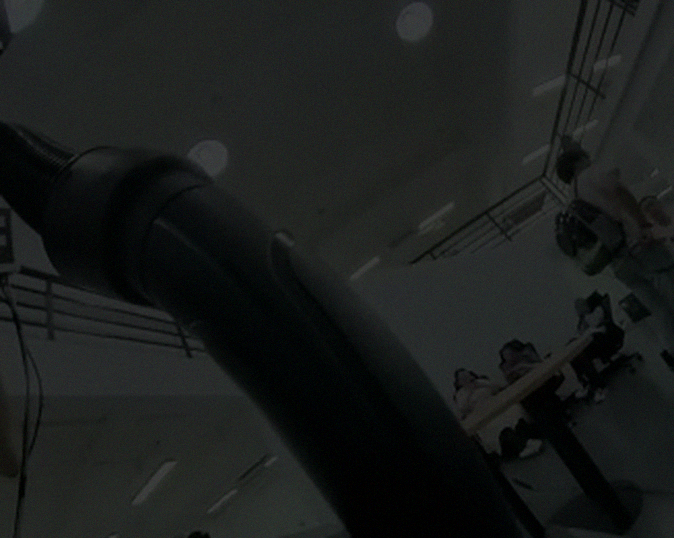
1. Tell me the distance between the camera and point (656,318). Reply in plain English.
Judging by eye, point (656,318) is 1.22 metres from the camera.
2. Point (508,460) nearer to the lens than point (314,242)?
yes
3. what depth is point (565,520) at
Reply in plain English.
The camera is separated from point (565,520) by 0.91 metres.
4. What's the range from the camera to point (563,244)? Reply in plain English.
The z-distance from the camera to point (563,244) is 1.54 metres.
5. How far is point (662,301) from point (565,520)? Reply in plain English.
The Euclidean distance from point (662,301) to point (565,520) measures 1.42 metres.
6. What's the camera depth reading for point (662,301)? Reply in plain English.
Point (662,301) appears at a camera distance of 1.17 metres.
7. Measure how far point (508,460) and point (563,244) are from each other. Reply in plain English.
Going straight from point (508,460) to point (563,244) covers 2.35 metres.
